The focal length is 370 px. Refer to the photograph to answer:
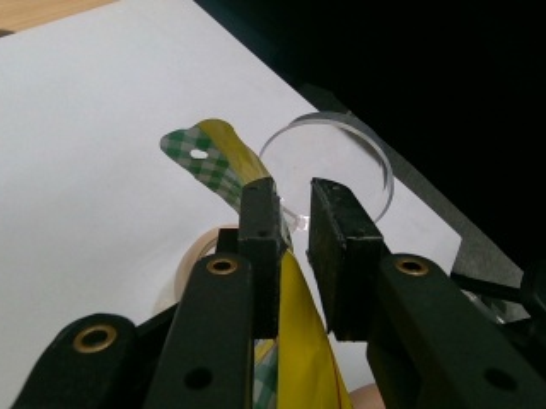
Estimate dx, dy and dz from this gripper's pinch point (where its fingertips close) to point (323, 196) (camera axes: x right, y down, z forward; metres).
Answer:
(0.009, -0.004, -0.012)

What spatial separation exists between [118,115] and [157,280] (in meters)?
0.168

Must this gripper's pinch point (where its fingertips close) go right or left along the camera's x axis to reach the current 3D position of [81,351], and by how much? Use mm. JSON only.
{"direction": "left", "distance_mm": 34}

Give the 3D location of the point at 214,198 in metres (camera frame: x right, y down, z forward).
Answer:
(-0.056, -0.006, 0.351)

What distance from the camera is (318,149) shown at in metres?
0.206

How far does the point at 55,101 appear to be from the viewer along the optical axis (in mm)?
327

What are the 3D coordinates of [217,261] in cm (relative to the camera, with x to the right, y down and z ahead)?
(-1.2, 1.2, 7.6)

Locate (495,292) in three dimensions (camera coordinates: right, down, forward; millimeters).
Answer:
(738, 292, 1258)

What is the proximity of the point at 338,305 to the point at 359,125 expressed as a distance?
0.441ft

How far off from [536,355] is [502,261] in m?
1.818

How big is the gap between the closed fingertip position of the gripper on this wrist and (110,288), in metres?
0.215

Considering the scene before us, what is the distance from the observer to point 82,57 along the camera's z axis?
363mm

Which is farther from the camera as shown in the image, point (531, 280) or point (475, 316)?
point (531, 280)

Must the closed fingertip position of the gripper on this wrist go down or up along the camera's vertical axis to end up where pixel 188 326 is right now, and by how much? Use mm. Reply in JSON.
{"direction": "down", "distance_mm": 18}

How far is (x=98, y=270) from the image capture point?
0.275 metres

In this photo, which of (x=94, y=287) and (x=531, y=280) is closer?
(x=94, y=287)

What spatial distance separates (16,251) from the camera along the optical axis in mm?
256

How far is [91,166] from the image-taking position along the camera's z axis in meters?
0.312

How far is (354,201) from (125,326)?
6.3cm

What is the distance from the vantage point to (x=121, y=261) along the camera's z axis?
0.287m

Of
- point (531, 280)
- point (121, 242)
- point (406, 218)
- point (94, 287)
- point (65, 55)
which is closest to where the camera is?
point (94, 287)

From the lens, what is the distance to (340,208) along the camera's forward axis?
0.303 ft

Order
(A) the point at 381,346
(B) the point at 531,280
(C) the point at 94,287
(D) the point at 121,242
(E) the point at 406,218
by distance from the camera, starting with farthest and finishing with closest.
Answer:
(E) the point at 406,218
(B) the point at 531,280
(D) the point at 121,242
(C) the point at 94,287
(A) the point at 381,346

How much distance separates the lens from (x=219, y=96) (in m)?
0.419

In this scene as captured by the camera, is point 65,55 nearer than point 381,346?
No

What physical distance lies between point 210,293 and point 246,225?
0.024 metres

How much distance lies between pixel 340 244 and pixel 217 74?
1.312 ft
